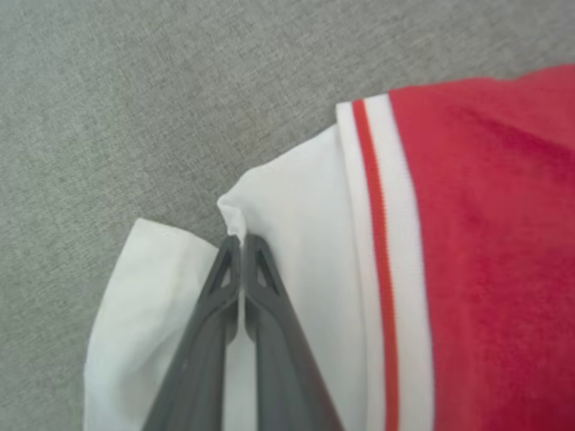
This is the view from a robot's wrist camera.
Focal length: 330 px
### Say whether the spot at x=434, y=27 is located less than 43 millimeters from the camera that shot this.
No.

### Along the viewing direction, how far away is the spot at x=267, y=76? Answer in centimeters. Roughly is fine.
9 centimeters.

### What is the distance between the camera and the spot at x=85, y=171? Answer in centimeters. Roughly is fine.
9 centimeters.

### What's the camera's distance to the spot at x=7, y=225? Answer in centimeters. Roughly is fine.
9 centimeters.

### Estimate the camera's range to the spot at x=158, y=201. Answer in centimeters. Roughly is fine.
9 centimeters.

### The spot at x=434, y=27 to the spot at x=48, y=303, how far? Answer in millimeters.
141 millimeters.

